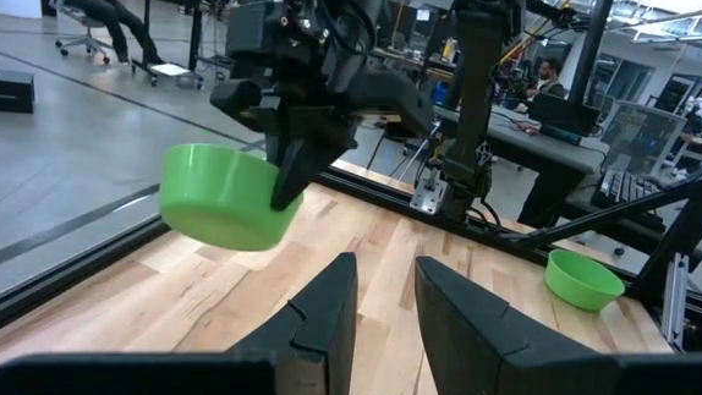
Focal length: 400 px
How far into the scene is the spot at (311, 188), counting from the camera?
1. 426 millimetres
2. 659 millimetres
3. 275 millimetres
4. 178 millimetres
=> 2.
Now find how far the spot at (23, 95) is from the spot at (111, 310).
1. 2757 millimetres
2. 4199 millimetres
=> 1.
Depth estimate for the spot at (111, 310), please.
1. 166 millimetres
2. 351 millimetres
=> 2.
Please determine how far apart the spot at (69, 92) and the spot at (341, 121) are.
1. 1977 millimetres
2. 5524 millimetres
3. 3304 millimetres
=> 3.
